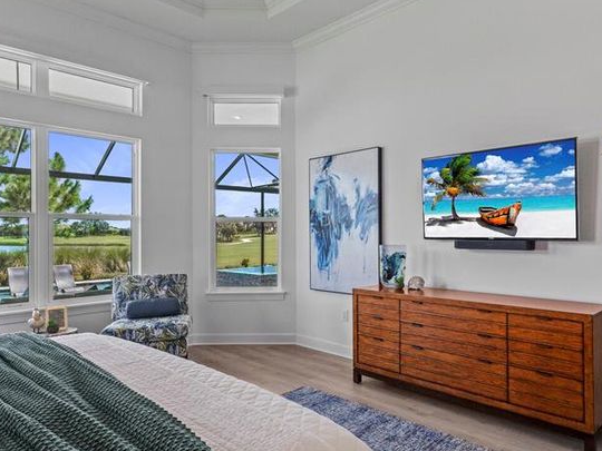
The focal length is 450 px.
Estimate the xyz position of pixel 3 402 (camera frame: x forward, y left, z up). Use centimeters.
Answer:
(135, 85, -51)

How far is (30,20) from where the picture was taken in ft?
13.3

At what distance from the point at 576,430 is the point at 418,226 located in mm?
1859

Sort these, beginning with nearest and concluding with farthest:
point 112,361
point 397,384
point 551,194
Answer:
point 112,361, point 551,194, point 397,384

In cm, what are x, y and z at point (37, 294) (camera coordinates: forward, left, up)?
(407, 227, -60)

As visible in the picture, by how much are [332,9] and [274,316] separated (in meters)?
3.15

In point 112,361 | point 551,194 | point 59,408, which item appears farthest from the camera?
point 551,194

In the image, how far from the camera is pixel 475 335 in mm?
2833

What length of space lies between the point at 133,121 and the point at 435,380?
3.72m

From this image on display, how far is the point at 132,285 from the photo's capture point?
4224 mm

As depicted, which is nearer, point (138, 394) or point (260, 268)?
point (138, 394)

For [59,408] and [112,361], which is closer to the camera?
[59,408]

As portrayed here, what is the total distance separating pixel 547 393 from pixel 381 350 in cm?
122

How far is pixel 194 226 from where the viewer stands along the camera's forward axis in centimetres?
506

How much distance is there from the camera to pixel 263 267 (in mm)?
5056

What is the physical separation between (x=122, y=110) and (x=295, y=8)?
77.4 inches

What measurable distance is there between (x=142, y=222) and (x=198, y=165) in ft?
2.86

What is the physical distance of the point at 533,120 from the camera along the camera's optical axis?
10.1ft

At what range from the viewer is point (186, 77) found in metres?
5.05

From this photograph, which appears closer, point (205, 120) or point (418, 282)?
point (418, 282)

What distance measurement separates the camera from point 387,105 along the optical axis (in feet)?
13.3

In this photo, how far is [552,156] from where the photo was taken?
9.43ft

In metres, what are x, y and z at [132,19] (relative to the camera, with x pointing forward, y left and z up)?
(4.57, 1.63, 2.01)
